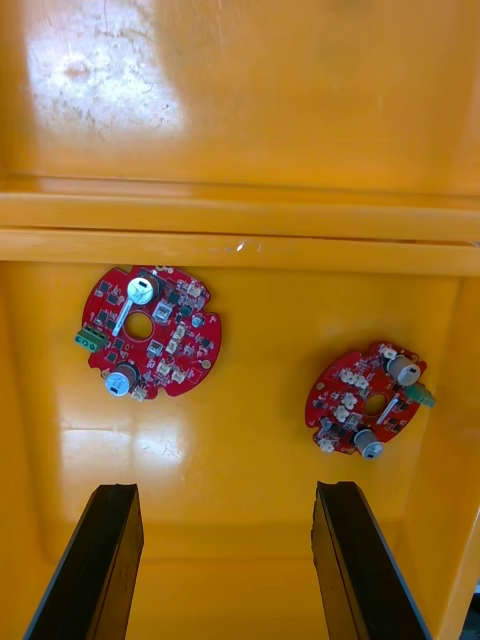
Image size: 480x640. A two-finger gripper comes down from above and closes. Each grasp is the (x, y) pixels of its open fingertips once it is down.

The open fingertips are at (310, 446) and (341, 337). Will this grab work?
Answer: Yes

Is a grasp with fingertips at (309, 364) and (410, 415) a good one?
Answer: Yes

